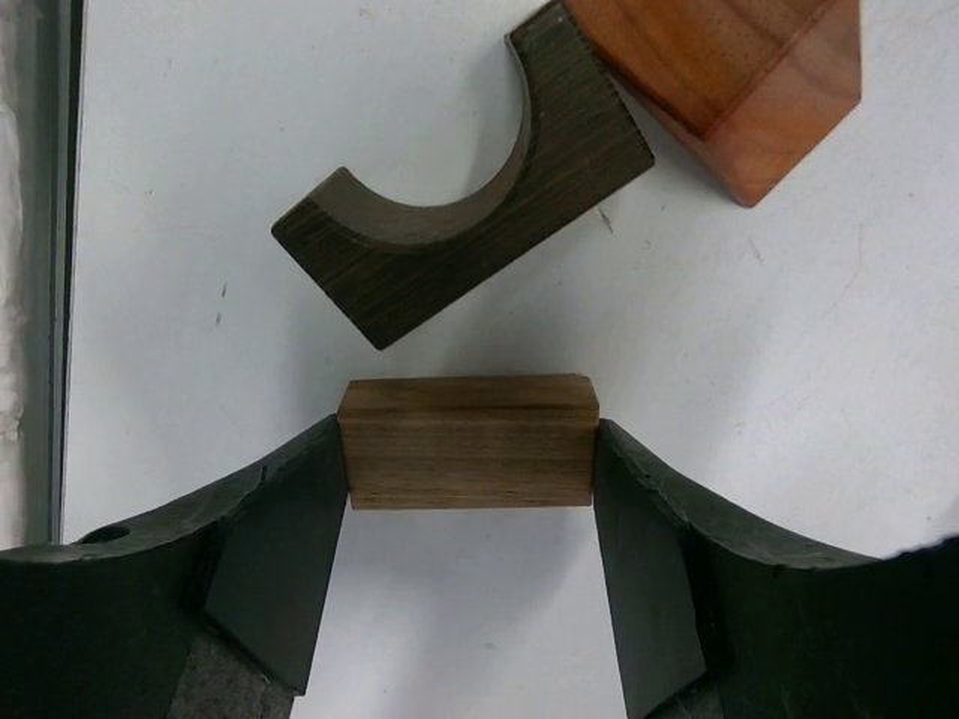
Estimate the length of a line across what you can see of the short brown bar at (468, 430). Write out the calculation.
Actual size ~ 3.2 cm
Endpoints: (467, 376), (470, 508)
Size in the image = sqrt((470 - 467)**2 + (508 - 376)**2) = 132 px
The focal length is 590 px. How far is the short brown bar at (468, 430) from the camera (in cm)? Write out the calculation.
Distance from the camera = focal length * actual size / size in the image = 590 * 3.2 / 132 = 14.3 cm
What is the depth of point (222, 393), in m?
0.15
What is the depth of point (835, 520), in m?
0.17
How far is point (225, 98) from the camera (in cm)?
11.6
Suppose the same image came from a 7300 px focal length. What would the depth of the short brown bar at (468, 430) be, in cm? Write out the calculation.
Distance from the camera = focal length * actual size / size in the image = 7300 * 3.2 / 132 = 177.0 cm
